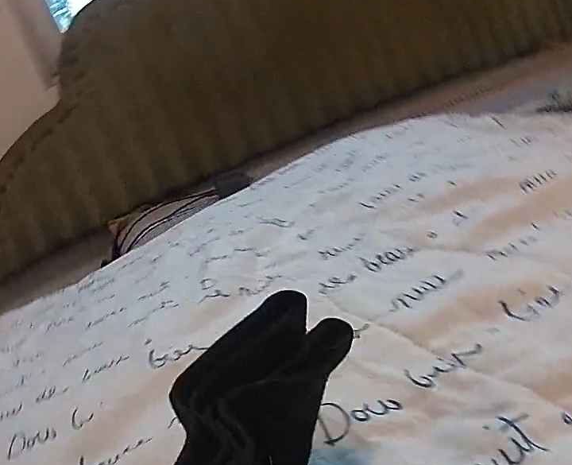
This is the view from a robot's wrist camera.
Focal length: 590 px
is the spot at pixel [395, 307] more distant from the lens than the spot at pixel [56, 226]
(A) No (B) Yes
A

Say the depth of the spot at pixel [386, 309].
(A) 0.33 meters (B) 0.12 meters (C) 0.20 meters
A

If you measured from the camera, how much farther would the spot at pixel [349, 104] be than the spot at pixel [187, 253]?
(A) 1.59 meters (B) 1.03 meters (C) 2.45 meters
B

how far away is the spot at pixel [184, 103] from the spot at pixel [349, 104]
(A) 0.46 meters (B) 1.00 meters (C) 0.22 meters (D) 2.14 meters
A

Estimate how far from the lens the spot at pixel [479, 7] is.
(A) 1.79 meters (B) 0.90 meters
A

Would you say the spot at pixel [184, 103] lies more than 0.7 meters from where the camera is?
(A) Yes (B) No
A

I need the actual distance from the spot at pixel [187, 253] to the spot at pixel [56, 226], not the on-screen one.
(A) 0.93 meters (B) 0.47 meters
A

